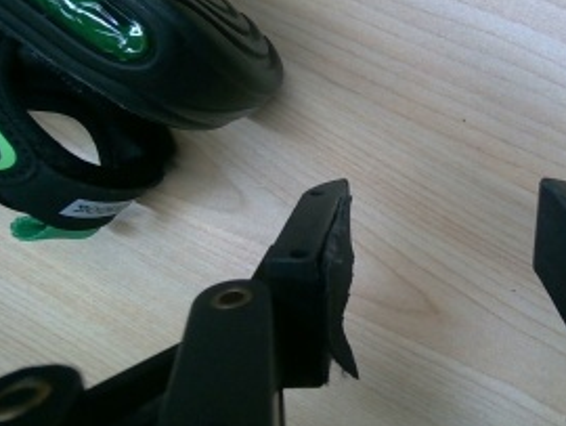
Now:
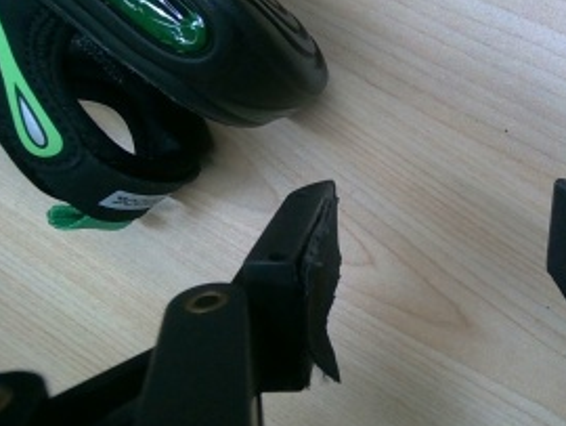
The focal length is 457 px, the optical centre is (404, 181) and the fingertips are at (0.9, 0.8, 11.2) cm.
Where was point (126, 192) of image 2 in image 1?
[87, 200]
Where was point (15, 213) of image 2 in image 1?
out of view
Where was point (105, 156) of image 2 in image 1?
[61, 166]
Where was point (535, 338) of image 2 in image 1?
[503, 321]
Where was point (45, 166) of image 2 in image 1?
[0, 179]
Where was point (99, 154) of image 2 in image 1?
[54, 164]
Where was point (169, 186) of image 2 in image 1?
[132, 192]
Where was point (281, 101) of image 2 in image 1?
[235, 103]
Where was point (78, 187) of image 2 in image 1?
[36, 198]
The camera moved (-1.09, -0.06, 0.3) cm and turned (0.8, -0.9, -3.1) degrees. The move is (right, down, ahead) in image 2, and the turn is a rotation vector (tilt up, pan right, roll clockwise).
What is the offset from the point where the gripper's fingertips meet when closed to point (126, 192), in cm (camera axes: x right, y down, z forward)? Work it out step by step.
Match in image 1: (87, 200)
Lens distortion: small, but the point shifts too little to triangulate reliably
Depth by eye ≈ 12.9 cm
Right of the camera = (x - centre x) · depth / focal length = (126 - 404) · 12.9 / 457 = -7.8 cm
Down from the camera = (y - centre y) · depth / focal length = (192 - 181) · 12.9 / 457 = 0.3 cm
From the fingertips = (right, down, depth) - fingertips = (-7.8, 0.3, 12.9) - (0.9, 0.8, 11.2) = (-8.7, -0.5, 1.7) cm
Would the fingertips close on that exact spot? no
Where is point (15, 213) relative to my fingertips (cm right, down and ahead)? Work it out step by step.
Match in image 1: out of view, so can't triangulate
Depth by eye ≈ 17.0 cm
Right of the camera ≈ -14.7 cm
Down from the camera ≈ 1.2 cm
From the fingertips = (right, down, depth) - fingertips = (-14.7, 1.2, 17.0) - (0.9, 0.8, 11.2) = (-15.6, 0.4, 5.8) cm
Would the fingertips close on that exact spot? no
